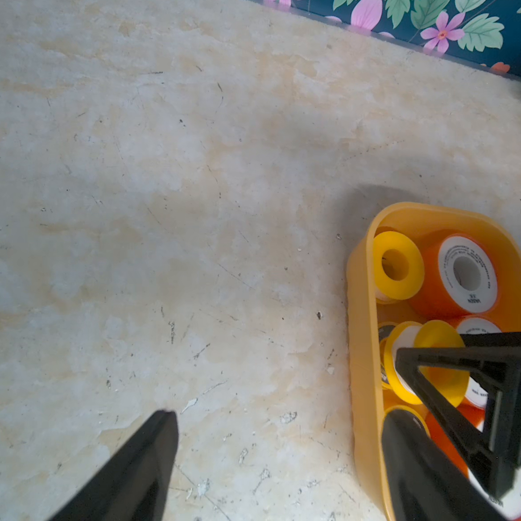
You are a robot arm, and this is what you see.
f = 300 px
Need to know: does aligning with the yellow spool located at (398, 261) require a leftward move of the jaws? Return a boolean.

False

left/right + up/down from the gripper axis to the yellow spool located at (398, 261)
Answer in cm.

Go 10.1cm right and 4.1cm down.

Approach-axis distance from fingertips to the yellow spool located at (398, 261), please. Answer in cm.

17.8cm ahead.

